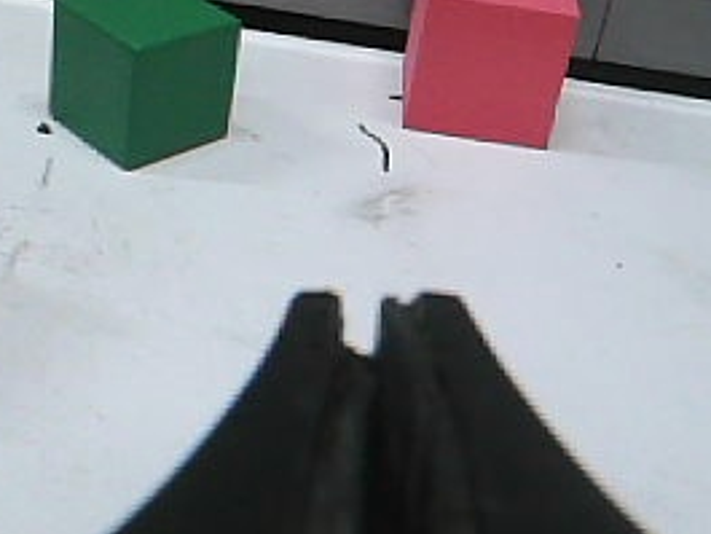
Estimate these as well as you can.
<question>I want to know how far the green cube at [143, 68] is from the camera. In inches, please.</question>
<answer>17.4 inches.</answer>
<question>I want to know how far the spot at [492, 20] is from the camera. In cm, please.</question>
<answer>48.8 centimetres.</answer>
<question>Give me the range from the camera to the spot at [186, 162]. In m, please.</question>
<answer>0.474 metres.</answer>
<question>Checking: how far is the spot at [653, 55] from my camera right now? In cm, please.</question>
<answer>57.7 centimetres.</answer>
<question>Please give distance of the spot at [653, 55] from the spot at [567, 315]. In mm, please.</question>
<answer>190 millimetres.</answer>
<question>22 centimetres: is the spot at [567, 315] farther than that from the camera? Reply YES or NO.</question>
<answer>YES.</answer>
